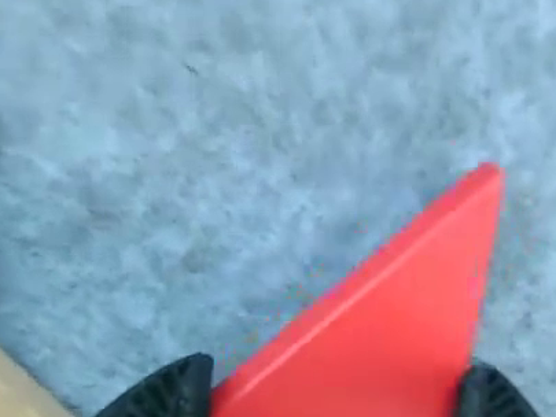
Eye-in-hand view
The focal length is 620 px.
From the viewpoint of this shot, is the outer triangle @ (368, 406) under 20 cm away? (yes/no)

yes

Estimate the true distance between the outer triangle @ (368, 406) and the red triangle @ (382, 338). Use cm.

~1.4 cm

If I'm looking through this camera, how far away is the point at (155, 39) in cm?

~10.7 cm

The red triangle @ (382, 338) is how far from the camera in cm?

~10.7 cm

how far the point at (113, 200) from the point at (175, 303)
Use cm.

~2.4 cm

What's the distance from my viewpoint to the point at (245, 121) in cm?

~11.0 cm

